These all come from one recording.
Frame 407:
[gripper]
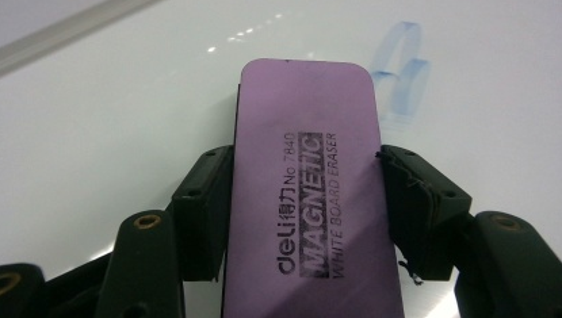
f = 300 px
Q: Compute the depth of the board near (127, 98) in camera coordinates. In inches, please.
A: around 5.6 inches
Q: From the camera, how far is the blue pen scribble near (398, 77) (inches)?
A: around 5.8 inches
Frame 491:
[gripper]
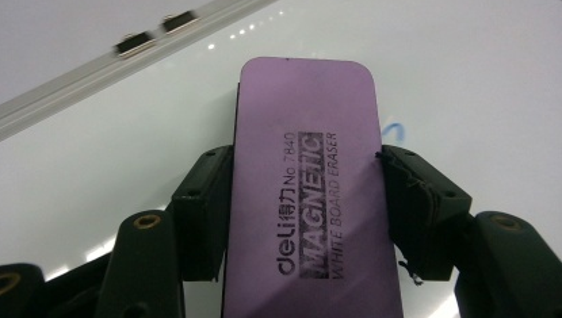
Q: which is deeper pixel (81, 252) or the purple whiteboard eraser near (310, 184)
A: pixel (81, 252)
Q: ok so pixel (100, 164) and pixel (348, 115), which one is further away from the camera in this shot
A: pixel (100, 164)
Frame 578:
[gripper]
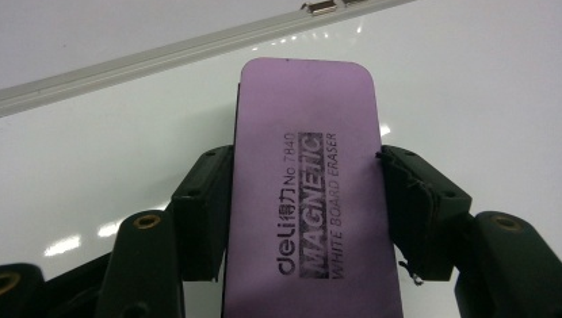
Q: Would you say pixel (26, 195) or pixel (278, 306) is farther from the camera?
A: pixel (26, 195)
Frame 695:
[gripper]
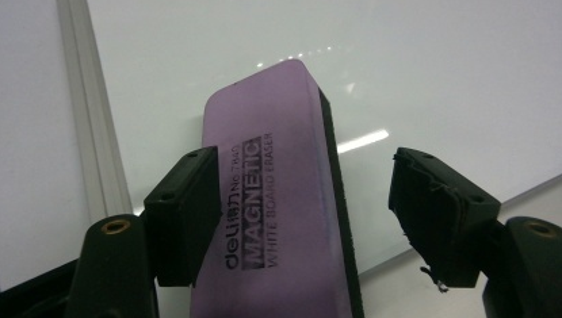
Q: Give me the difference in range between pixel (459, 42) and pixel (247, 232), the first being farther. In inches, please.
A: around 4.4 inches
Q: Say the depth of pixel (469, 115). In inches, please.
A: around 6.8 inches
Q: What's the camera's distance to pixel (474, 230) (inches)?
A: around 2.6 inches
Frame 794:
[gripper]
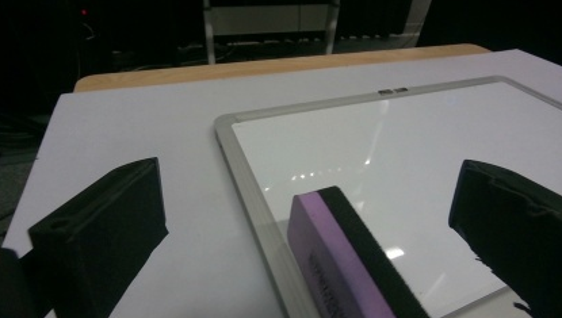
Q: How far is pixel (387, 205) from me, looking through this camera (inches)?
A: around 9.4 inches
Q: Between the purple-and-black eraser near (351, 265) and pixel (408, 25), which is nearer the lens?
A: the purple-and-black eraser near (351, 265)
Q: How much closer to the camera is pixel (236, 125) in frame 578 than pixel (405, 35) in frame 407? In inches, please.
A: 2.6 inches
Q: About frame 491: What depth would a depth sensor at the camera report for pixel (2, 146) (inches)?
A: around 5.0 inches
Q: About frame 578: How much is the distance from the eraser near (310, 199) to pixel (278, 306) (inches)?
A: around 1.2 inches
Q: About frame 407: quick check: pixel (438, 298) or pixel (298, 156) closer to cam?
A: pixel (298, 156)
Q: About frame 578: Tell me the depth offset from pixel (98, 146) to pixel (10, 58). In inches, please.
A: around 1.1 inches
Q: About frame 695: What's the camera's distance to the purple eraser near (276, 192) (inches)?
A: around 3.5 inches
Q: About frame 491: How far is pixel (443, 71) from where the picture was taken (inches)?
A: around 5.8 inches
